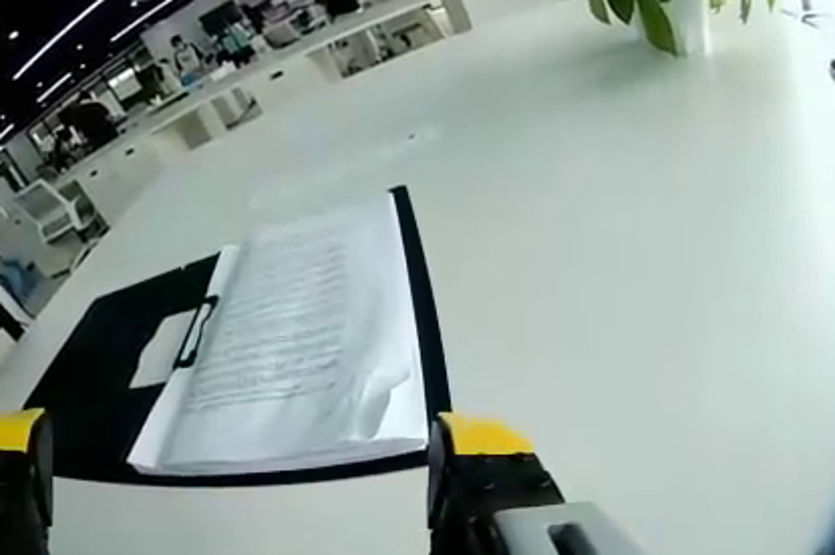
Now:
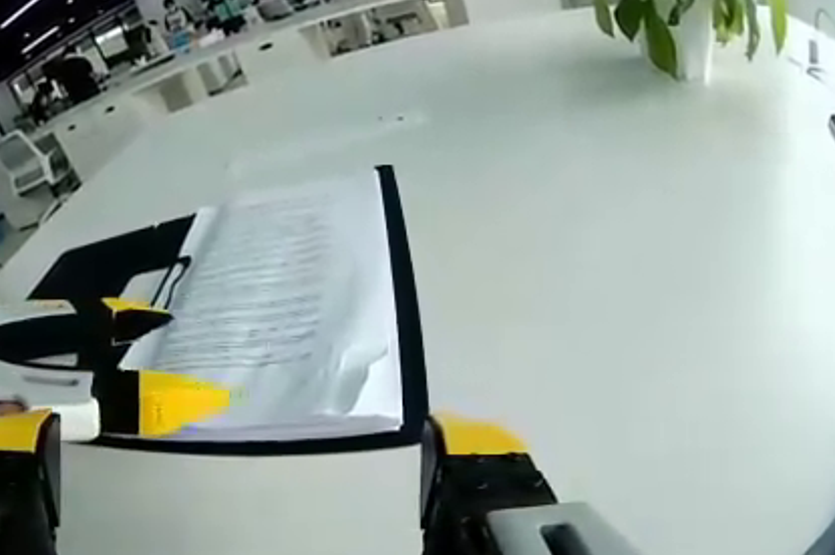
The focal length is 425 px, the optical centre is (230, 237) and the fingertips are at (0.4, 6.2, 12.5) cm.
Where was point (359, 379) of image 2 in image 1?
[382, 403]
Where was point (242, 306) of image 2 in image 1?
[269, 341]
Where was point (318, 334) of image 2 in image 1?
[341, 363]
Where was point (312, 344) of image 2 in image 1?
[336, 373]
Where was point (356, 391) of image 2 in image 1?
[379, 415]
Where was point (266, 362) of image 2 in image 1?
[294, 394]
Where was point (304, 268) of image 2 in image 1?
[326, 298]
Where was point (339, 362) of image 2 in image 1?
[362, 389]
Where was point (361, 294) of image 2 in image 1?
[381, 320]
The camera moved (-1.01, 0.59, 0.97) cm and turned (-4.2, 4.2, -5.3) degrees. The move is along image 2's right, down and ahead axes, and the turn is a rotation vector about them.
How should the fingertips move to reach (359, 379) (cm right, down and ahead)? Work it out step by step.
Match in image 1: (382, 403)
Lens distortion: too large to triangulate
Estimated depth: about 22.0 cm
Right of the camera: about 7.1 cm
Down from the camera: about 7.9 cm
Offset = (right, down, depth) - fingertips = (7.1, 7.9, 22.0) - (0.4, 6.2, 12.5) = (6.7, 1.7, 9.5) cm
Would closing now pinch that exact spot? no
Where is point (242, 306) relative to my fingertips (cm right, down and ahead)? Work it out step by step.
Match in image 1: (269, 341)
Lens distortion: small
Without the rotation = (269, 341) rotated by (4.2, -4.2, 5.3) degrees = (229, 310)
Disparity in x = 229 - 242 = -13 px
Pixels from centre = 229 - 230 = -1 px
Depth = (focal length * move right - pixels from centre * move ahead) / disparity = (425 * (-1.01) - (-1) * 0.97) / (-13) = (-429.25 - (-0.97)) / (-13) = -428.28 / (-13) = 32.9 cm
Right of the camera = (x - centre x) * depth / focal length = (242 - 230) * 32.9 / 425 = 0.9 cm
Down from the camera = (y - centre y) * depth / focal length = (306 - 237) * 32.9 / 425 = 5.3 cm
Offset = (right, down, depth) - fingertips = (0.9, 5.3, 32.9) - (0.4, 6.2, 12.5) = (0.5, -0.9, 20.4) cm
Would closing now pinch that exact spot? no
